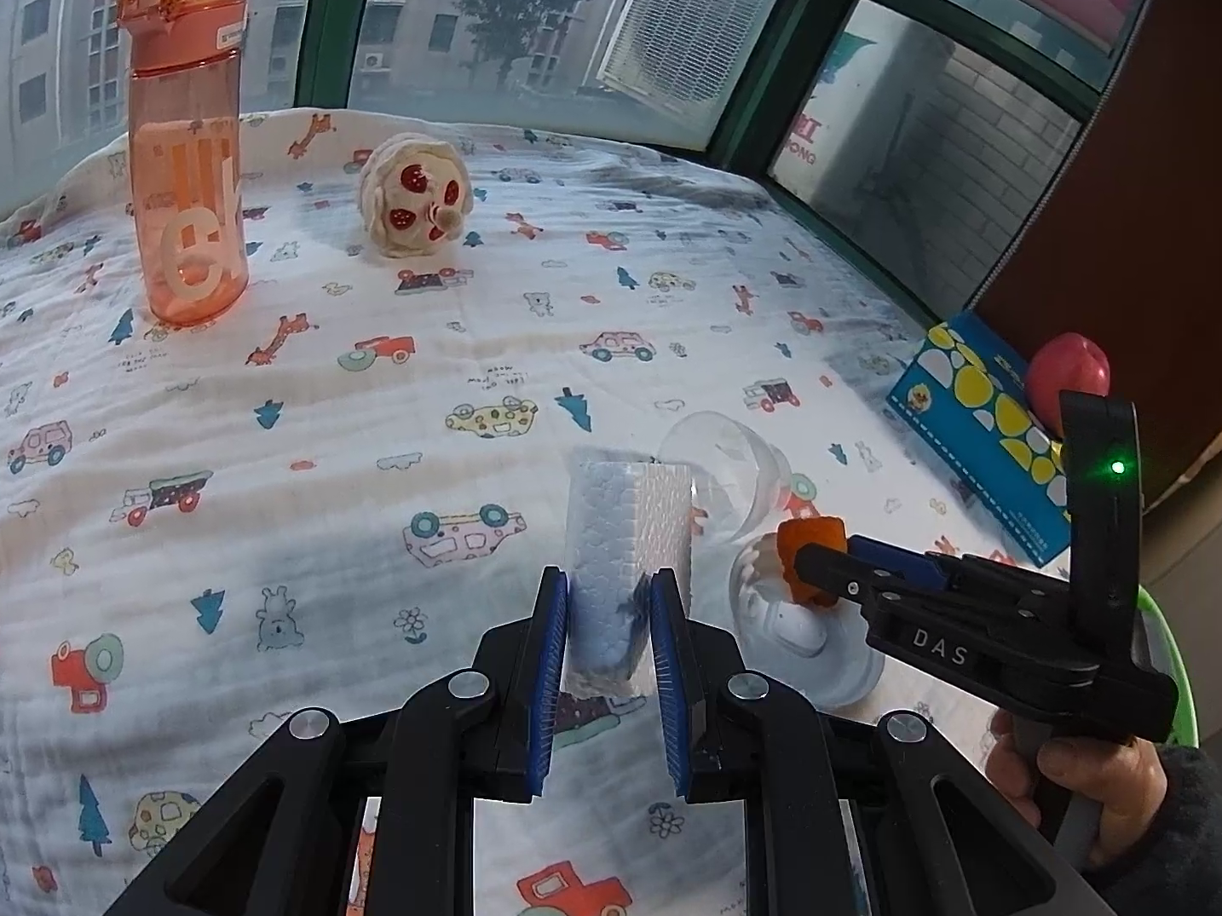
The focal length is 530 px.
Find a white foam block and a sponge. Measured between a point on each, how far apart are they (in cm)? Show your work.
White foam block: at (628, 558), depth ≈ 12.0 cm
Sponge: at (808, 532), depth ≈ 23.8 cm
Difference in the image plane ≈ 9.2 cm
Depth difference = 23.8 − 12.0 = 11.8 cm
Straight-line distance = √(difference in the image plane² + depth difference²) = √(9.2² + 11.8²) = 15.0 cm
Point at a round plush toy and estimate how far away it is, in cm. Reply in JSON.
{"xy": [415, 196], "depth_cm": 29.8}
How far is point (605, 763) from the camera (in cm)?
17.5
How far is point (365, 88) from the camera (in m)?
0.396
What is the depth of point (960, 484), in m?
0.379
